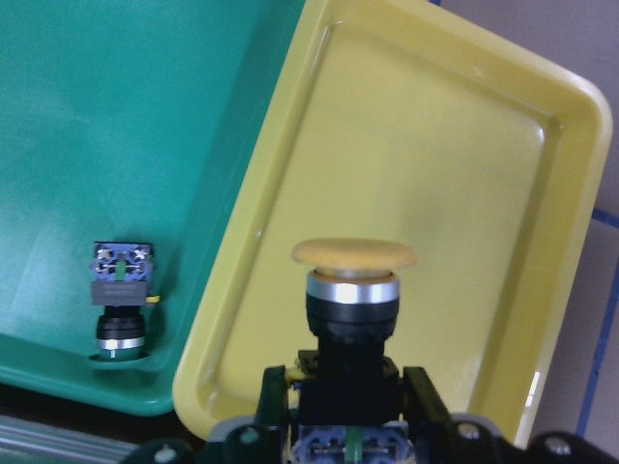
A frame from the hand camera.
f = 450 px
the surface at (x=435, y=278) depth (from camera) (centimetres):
35
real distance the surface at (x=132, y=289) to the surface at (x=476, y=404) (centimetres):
27
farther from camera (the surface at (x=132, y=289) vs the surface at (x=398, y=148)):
surface at (x=398, y=148)
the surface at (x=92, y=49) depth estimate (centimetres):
30
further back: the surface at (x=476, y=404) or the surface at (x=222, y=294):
surface at (x=476, y=404)
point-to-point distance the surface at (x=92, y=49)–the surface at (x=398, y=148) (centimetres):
23
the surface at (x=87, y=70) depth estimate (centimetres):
30
